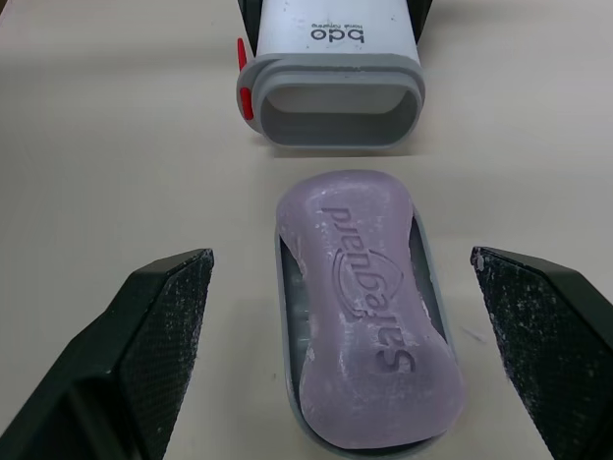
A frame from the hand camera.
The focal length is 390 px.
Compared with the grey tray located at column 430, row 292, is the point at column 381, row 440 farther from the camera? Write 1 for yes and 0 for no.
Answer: 0
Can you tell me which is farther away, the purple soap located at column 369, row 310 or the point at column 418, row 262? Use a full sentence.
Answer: Of the purple soap located at column 369, row 310 and the point at column 418, row 262, the one with the larger depth is the point at column 418, row 262.
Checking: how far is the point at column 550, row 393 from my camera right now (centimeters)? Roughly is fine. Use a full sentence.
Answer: The depth of the point at column 550, row 393 is 7 centimeters.
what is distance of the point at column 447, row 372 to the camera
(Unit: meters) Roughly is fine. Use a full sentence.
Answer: Looking through the camera, the point at column 447, row 372 is about 0.10 meters away.
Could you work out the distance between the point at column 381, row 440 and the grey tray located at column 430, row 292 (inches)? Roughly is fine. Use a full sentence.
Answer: The straight-line distance between the point at column 381, row 440 and the grey tray located at column 430, row 292 is 2 inches.
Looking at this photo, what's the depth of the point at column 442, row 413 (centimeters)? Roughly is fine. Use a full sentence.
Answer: In camera coordinates, the point at column 442, row 413 has a depth of 10 centimeters.
